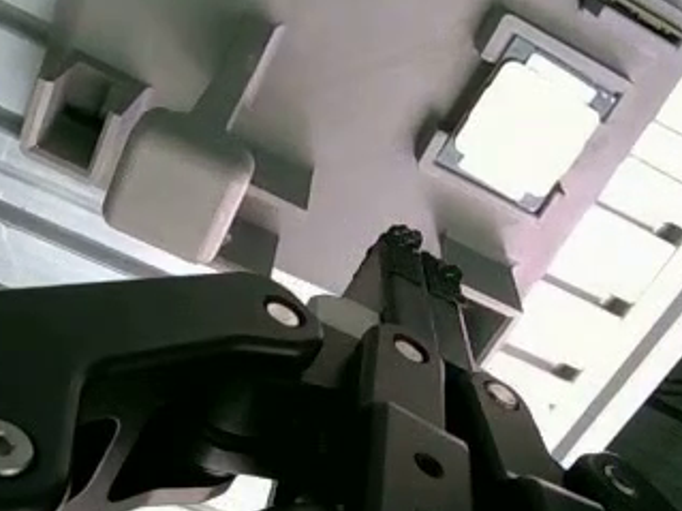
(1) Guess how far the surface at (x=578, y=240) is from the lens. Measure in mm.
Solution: approx. 365 mm
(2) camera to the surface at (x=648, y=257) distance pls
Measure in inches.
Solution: approx. 14.5 in
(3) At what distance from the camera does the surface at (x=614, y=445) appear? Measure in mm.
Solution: approx. 1421 mm
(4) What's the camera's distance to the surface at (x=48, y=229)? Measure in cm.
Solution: approx. 36.9 cm
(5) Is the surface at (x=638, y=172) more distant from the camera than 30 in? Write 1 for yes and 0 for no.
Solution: 0
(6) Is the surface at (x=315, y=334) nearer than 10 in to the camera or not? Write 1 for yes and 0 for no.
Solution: 1
